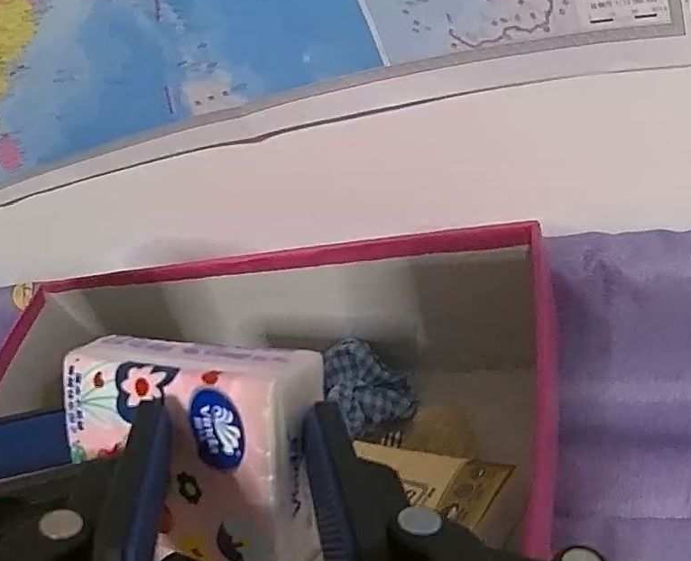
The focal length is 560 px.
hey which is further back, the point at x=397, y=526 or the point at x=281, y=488 I'd go with the point at x=281, y=488.
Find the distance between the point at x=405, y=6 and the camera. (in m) About 0.208 m.
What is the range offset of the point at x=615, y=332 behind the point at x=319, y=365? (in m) It's 0.124 m deeper.
